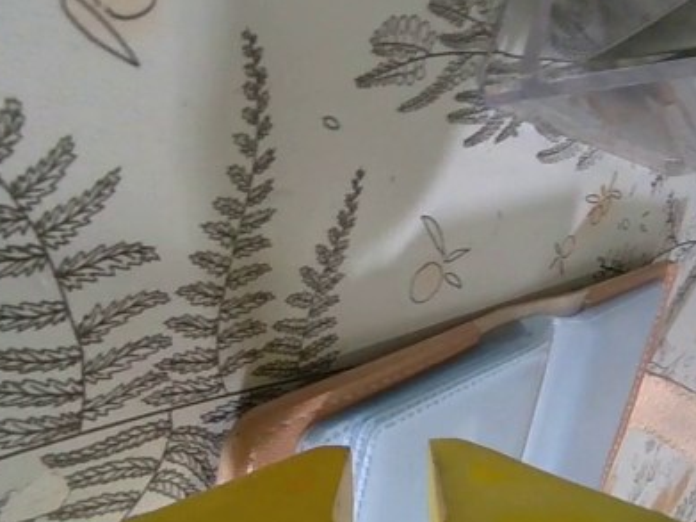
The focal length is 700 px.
* **camera depth of the open card holder at x=515, y=382:** 13.8 cm
* **the surface at x=536, y=289 distance from lens:** 15.6 cm
* **camera distance difference the surface at x=447, y=382 vs the surface at x=40, y=291:** 4.8 cm
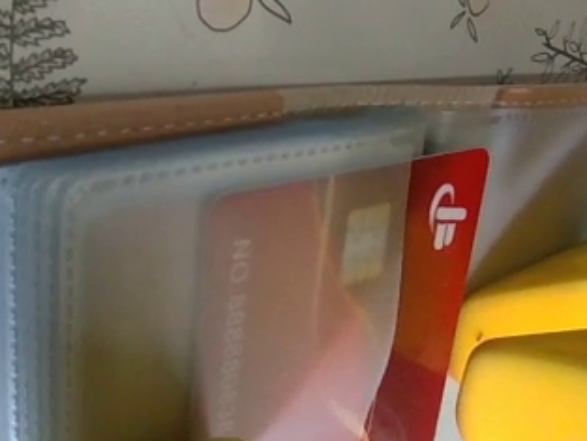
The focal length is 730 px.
* **camera depth of the white emblem at x=445, y=209:** 11.4 cm
* **the surface at x=419, y=299 distance from lens:** 11.9 cm
* **camera distance difference the surface at x=567, y=280 vs the surface at x=347, y=303:** 2.3 cm
